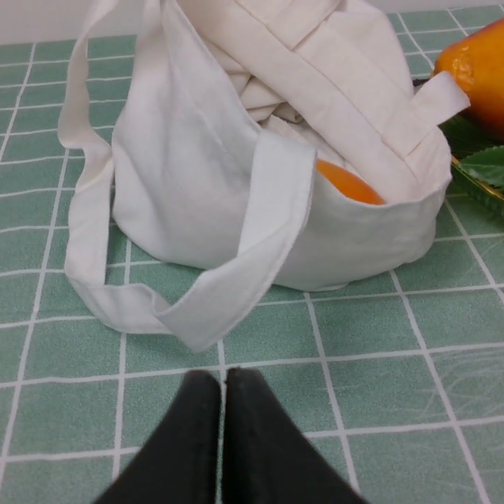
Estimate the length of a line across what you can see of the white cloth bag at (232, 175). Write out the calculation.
Physical span ≈ 20.6 cm
Endpoints: (81, 175), (450, 175)
Span in the image = 450 - 81 = 369 px
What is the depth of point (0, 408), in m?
0.28
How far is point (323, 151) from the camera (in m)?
0.40
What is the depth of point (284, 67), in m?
0.41
